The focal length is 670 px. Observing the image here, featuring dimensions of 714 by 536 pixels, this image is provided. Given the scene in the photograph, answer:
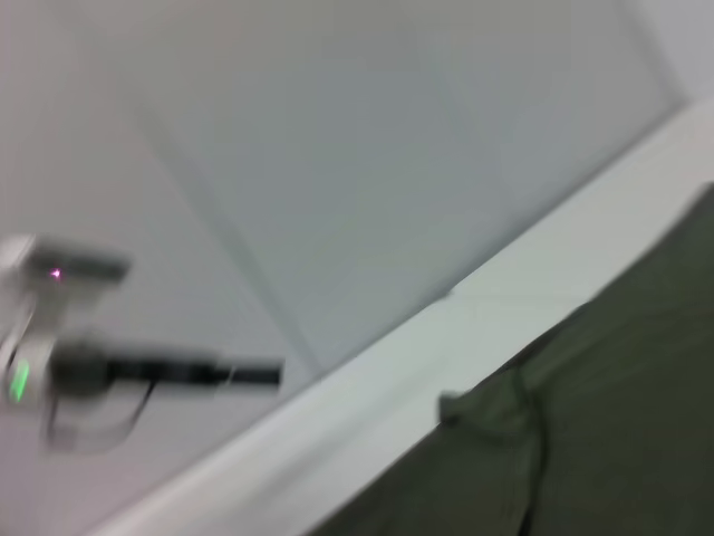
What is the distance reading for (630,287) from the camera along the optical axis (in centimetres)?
63.0

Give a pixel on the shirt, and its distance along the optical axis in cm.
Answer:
(601,423), 45.4 cm

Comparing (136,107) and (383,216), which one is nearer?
(136,107)

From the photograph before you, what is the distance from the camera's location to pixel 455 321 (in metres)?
0.795

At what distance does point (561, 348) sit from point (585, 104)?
1.858 feet

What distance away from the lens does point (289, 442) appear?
0.695m

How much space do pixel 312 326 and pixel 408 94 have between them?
0.334m

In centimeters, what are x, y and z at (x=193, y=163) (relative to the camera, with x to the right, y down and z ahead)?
(-19.9, -12.4, 79.3)

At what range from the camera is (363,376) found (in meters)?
0.773

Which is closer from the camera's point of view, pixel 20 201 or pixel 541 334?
pixel 541 334

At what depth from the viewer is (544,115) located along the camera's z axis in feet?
3.261

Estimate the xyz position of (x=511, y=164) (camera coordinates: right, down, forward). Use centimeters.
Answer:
(21.2, -15.1, 97.4)

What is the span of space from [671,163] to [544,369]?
0.519m

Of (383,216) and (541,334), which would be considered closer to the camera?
(541,334)

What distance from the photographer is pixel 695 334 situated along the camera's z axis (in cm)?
50.1

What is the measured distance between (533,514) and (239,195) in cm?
53.7

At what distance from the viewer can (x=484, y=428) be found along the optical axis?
1.698 feet

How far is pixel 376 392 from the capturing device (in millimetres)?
713

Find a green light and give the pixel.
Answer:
(19, 382)
